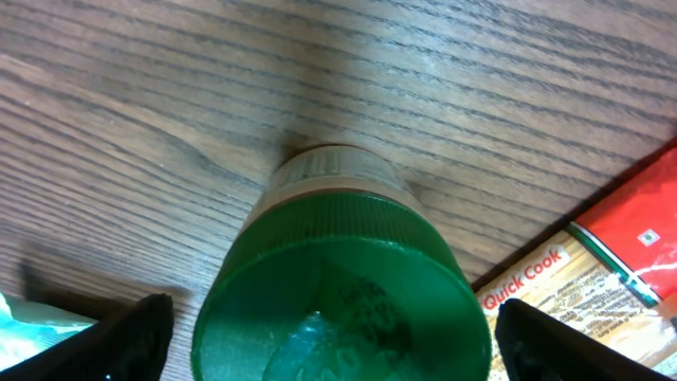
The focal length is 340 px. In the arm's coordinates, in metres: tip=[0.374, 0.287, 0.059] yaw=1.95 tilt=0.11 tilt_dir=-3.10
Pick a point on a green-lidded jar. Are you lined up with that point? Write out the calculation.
Green-lidded jar: pixel (342, 302)
Where the gripper would land: (334, 315)
Gap right in the image ≈ 0.001 m
Gap up in the image ≈ 0.017 m
Image right, in the arm's axes = (cos(yaw), sin(yaw)) = (cos(1.95), sin(1.95)) = (-0.370, 0.929)
Image up, in the arm's axes = (-sin(yaw), cos(yaw)) = (-0.929, -0.370)
Move = gap right * image right + gap up * image up = 0.001 * (-0.370, 0.929) + 0.017 * (-0.929, -0.370) = (-0.016, -0.005) m
New position = tip + move = (0.374, 0.287) + (-0.016, -0.005) = (0.358, 0.282) m
Distance to move = sqrt((-0.016)^2 + (-0.005)^2) = 0.017 m
Lined up (within 0.02 m)? 0.017 < 0.02, so yes
